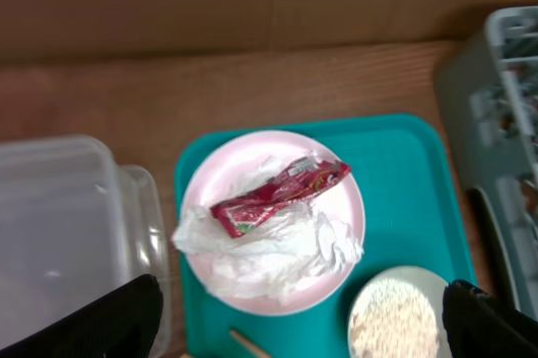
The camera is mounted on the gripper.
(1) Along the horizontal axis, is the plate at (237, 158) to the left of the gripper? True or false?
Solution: True
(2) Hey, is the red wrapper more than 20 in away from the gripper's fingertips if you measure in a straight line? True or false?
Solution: False
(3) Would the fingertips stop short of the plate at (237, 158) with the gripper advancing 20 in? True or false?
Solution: False
